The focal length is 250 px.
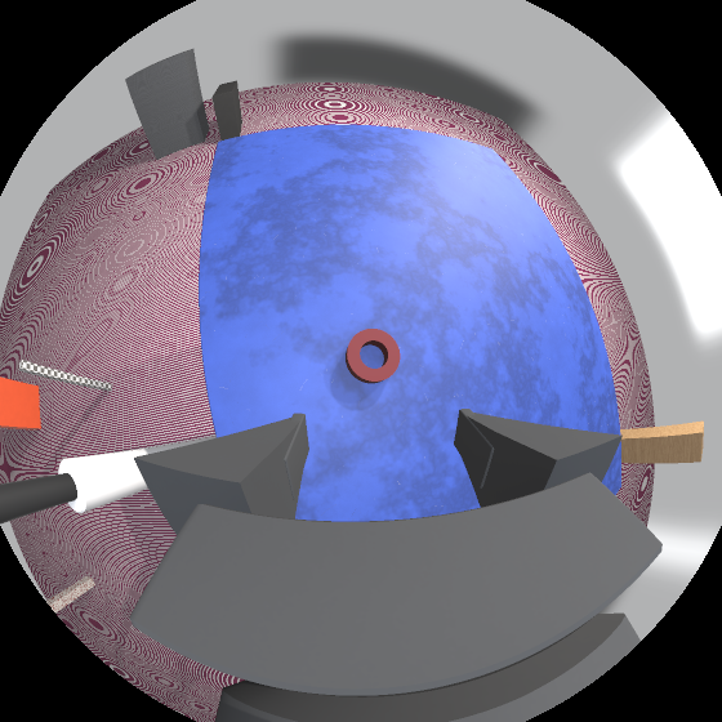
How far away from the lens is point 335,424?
267mm

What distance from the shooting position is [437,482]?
0.27 metres

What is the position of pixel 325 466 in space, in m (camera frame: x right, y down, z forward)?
(-0.039, 0.116, 0.255)

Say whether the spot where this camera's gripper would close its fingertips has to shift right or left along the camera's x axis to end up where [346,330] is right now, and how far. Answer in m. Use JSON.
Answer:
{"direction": "left", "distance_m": 0.027}

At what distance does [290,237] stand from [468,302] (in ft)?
0.89

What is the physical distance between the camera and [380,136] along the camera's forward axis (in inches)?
16.08

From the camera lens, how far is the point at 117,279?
1.01 m

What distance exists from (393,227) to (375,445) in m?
0.31

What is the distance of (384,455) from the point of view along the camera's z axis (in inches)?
10.56

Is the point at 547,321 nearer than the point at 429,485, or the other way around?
the point at 429,485

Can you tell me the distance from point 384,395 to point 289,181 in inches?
15.01

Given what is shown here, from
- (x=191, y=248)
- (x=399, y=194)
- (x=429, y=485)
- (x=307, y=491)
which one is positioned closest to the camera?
(x=307, y=491)

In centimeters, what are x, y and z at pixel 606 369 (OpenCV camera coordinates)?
(59.3, 2.0, 38.5)

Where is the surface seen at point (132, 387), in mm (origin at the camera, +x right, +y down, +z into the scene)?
(-1241, 143, 925)

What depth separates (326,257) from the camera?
1.013 feet

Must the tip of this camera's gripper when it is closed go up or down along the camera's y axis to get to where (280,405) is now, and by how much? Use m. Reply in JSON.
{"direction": "down", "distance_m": 0.021}

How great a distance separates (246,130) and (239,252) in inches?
100.84

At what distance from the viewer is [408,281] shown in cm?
32.1

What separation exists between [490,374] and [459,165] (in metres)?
0.50

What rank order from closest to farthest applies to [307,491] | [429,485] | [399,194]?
[307,491]
[429,485]
[399,194]

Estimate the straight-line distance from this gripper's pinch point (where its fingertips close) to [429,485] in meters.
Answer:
0.23

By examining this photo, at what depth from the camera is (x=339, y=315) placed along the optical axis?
0.29 metres

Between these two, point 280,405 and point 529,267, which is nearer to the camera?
point 280,405

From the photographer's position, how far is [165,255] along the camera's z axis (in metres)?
1.10

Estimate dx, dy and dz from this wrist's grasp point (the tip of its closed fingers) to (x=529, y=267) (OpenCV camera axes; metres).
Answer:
(0.322, -0.213, 0.288)

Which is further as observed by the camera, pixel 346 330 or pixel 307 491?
pixel 346 330

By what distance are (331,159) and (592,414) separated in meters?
0.73
